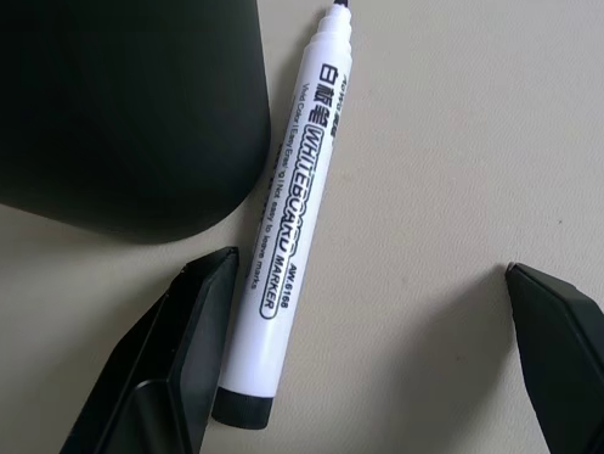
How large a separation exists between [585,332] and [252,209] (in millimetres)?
91

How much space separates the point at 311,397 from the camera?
124mm

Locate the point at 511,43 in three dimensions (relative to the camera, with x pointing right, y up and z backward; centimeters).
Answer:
(6.4, 5.6, -14.4)

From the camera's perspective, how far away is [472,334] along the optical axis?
0.124 m

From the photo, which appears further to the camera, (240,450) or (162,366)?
(240,450)

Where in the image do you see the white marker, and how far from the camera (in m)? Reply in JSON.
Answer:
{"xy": [283, 214], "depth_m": 0.128}

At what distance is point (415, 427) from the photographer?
4.74 inches

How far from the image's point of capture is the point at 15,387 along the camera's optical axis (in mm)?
129

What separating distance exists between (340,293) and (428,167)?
0.044 m

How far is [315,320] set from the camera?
12.7 centimetres

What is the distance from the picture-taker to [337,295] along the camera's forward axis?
0.421ft

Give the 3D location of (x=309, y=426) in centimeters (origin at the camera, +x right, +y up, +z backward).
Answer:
(0.2, -5.2, -12.2)

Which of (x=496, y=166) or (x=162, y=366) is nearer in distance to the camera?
(x=162, y=366)

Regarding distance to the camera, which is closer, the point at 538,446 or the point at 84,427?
the point at 84,427

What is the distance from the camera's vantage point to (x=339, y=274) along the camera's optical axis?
0.130 metres

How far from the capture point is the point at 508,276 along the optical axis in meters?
0.124

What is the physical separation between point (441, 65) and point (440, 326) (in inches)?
3.06

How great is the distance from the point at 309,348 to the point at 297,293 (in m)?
0.015
